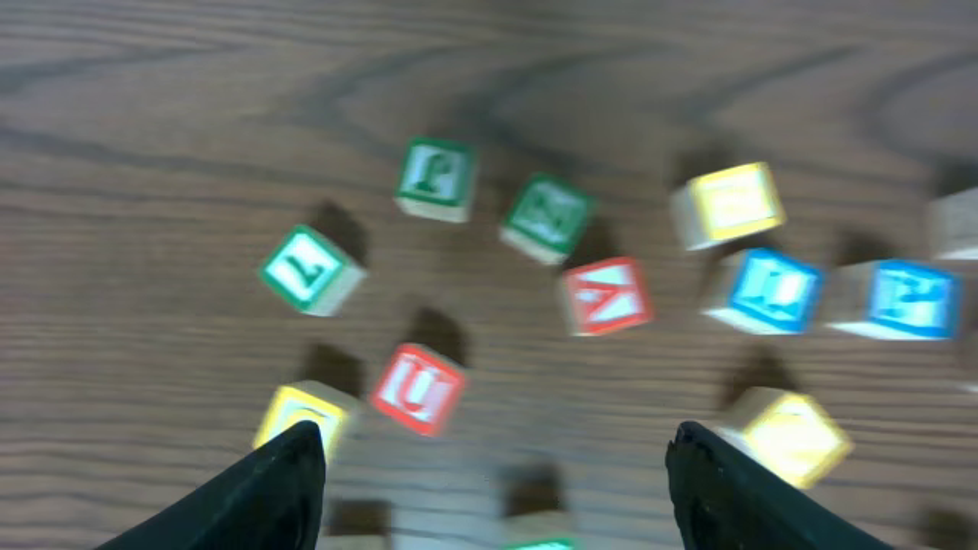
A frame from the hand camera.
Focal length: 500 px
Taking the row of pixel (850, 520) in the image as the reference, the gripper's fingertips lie above it.
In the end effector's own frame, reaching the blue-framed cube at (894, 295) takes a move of 17.7 cm to the right, 3.1 cm down and 12.0 cm forward.
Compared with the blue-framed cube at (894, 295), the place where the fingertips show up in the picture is lower.
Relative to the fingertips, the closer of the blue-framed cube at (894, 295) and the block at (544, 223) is the block.
